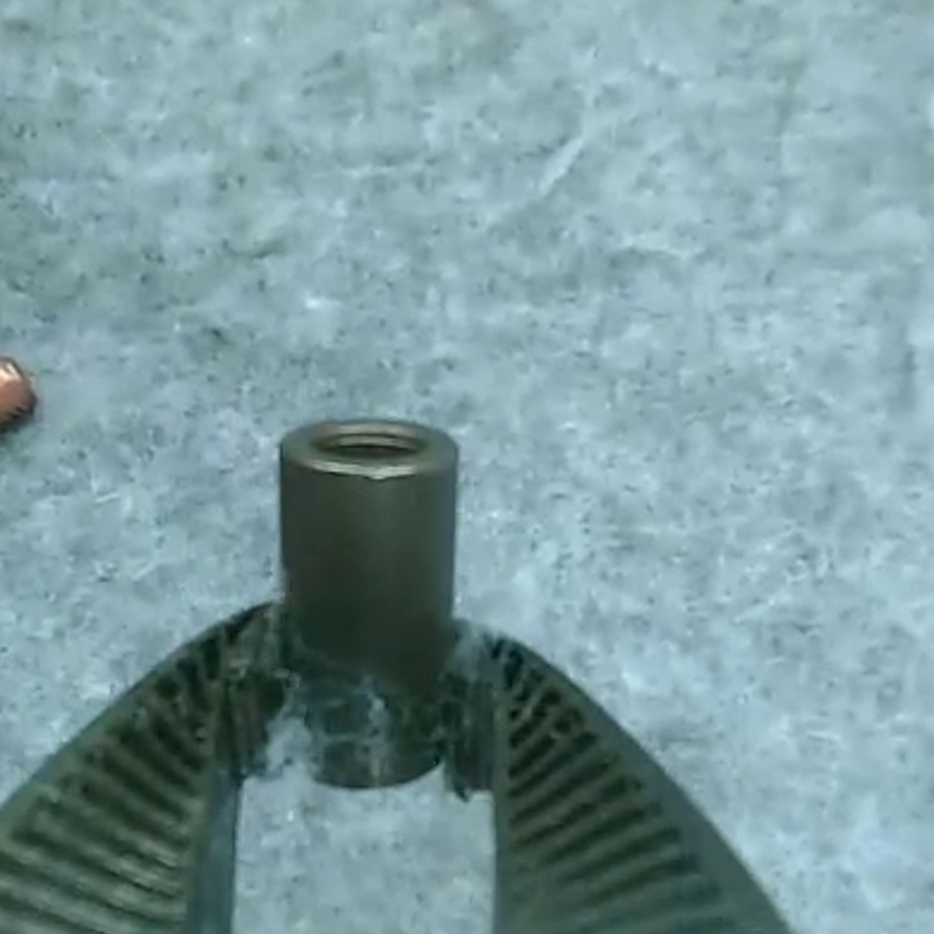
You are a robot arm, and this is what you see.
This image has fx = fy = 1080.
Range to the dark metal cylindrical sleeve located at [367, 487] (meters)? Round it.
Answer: It's roughly 0.11 m from the lens.
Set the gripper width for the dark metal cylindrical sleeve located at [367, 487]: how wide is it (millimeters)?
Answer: It measures about 17 mm.
